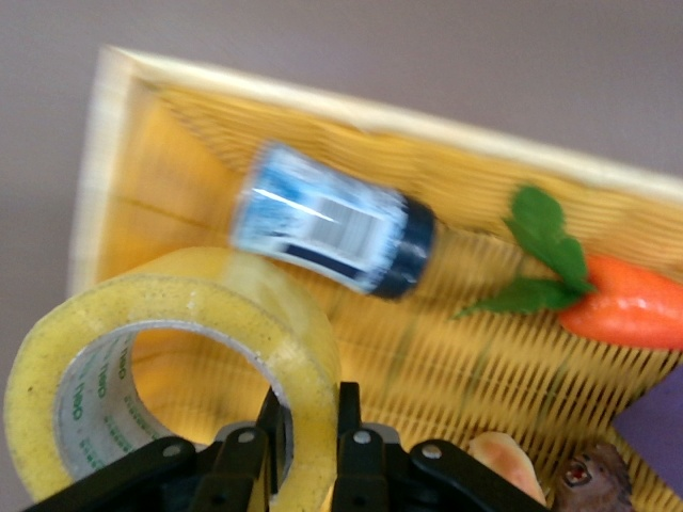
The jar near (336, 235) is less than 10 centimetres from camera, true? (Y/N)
N
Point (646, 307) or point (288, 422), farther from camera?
point (646, 307)
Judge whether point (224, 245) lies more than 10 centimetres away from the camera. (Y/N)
Y
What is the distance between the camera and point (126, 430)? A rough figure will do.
about 17 centimetres
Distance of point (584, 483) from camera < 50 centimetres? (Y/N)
Y
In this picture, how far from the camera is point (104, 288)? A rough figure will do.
about 13 centimetres
